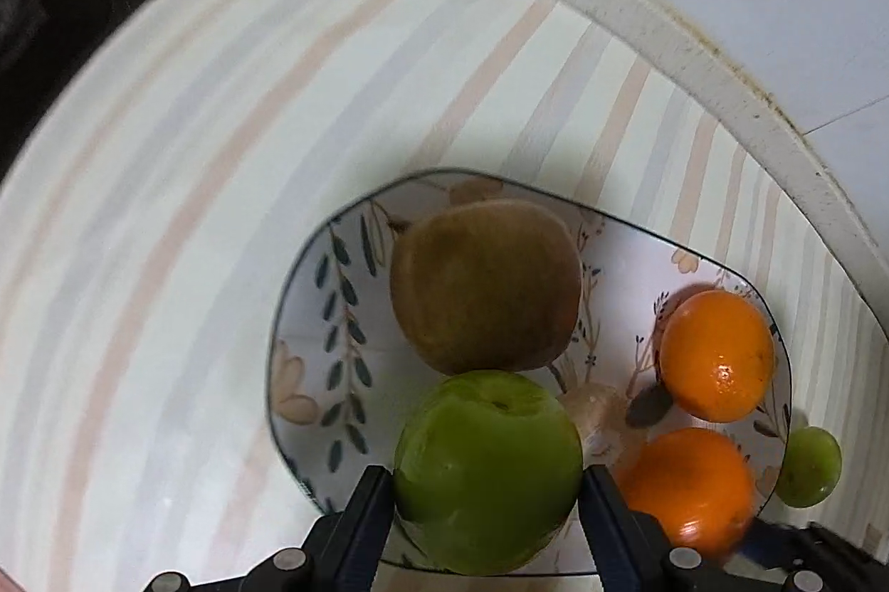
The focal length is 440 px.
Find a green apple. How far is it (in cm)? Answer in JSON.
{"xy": [490, 452], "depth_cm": 10.2}
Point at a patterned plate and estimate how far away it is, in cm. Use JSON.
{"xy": [347, 378], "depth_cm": 16.3}
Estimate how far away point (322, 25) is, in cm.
17.4
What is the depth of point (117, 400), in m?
0.139
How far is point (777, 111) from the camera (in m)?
0.227
